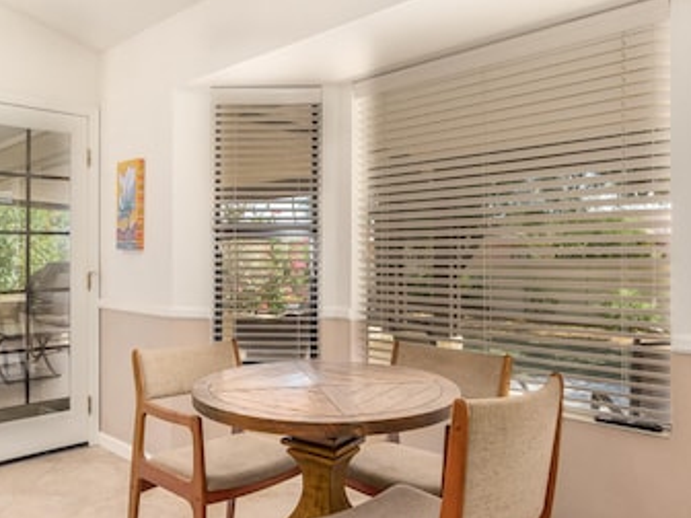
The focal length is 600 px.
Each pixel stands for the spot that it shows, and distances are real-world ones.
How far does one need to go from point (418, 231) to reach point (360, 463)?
47.3 inches

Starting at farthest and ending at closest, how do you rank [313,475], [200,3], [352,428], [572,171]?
1. [200,3]
2. [572,171]
3. [313,475]
4. [352,428]

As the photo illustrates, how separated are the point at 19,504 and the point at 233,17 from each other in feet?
8.49

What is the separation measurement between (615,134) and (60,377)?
10.3 ft

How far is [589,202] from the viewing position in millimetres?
2402

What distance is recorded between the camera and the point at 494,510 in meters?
1.31

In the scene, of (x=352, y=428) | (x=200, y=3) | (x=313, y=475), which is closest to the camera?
(x=352, y=428)

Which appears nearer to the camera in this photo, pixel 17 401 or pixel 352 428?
pixel 352 428

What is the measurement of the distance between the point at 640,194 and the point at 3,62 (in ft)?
10.6

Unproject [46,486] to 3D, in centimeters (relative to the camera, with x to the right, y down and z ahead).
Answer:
(-156, 118, 294)

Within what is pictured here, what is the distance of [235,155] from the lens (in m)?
3.24

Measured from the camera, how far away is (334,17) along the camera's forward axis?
2461mm

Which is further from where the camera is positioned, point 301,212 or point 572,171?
point 301,212

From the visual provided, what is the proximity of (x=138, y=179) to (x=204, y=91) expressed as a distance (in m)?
0.64

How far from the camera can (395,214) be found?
302cm

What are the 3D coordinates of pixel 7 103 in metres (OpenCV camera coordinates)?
(-1.94, -0.89, 3.19)

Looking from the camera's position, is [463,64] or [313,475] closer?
[313,475]

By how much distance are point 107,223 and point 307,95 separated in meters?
1.48

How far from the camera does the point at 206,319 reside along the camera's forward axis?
323cm

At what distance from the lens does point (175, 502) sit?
2825 mm

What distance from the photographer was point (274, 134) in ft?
10.6

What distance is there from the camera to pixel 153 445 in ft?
11.0

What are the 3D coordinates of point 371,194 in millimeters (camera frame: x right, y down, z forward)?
(116, -338, 3128)
